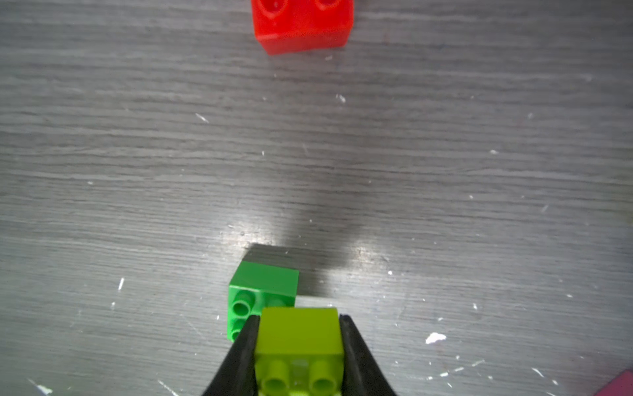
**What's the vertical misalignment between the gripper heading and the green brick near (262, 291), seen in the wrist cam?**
up: 8 millimeters

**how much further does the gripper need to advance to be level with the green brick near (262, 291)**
10 millimeters

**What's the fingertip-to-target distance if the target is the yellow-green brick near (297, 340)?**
18 millimeters

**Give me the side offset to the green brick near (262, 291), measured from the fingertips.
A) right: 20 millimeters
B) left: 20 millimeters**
B

